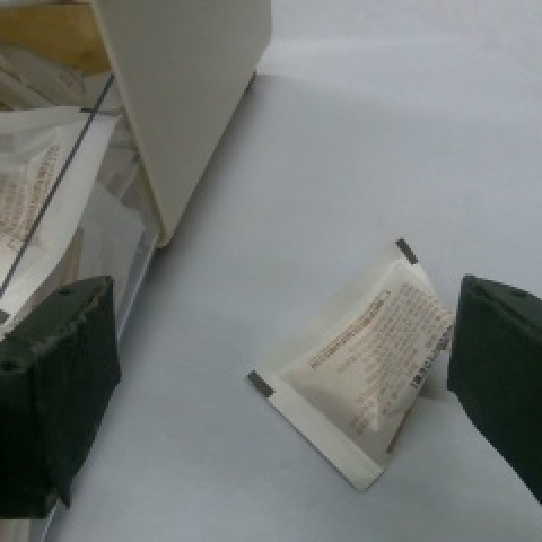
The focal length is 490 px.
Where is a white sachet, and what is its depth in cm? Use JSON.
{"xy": [339, 378], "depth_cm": 14.8}
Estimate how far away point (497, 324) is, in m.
0.083
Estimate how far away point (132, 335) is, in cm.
17.4
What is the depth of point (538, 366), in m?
0.074
